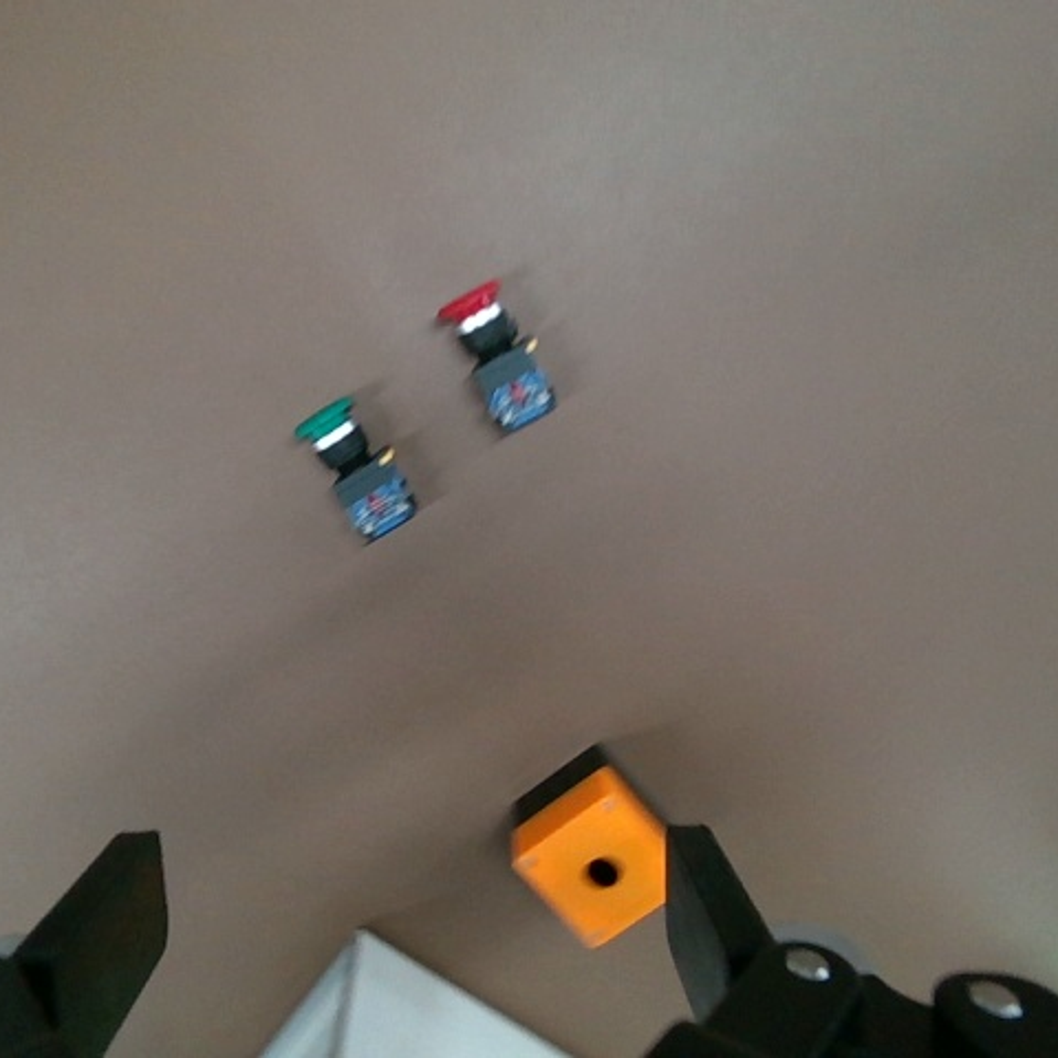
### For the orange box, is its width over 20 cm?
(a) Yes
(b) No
b

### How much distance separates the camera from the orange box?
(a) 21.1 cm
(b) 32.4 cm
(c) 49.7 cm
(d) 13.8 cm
c

